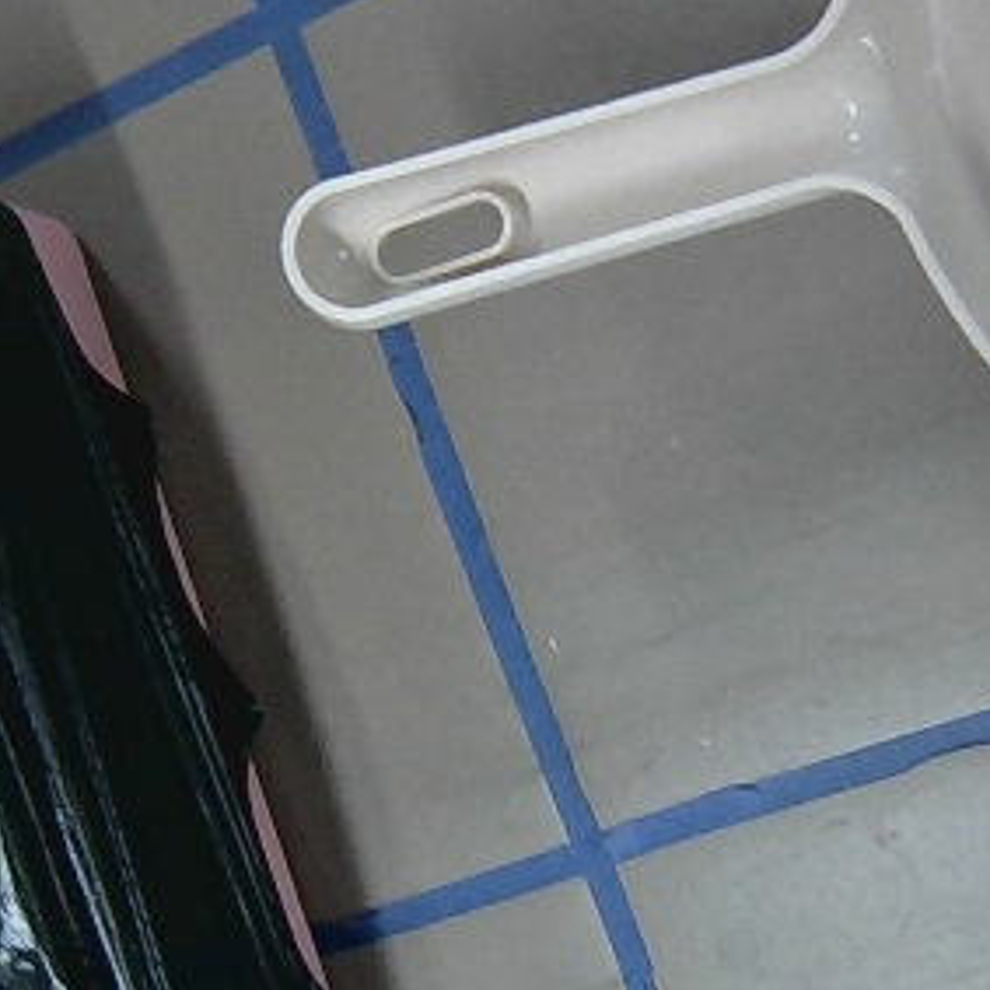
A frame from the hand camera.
How long do you think the dustpan handle at (498, 215) is, in meters? Round it. -> 0.13
Width of the dustpan handle at (498, 215) please. Report lengths in meters. Round it. -> 0.03
Give me the depth of the dustpan handle at (498, 215). Report lengths in meters. Round it. -> 0.34
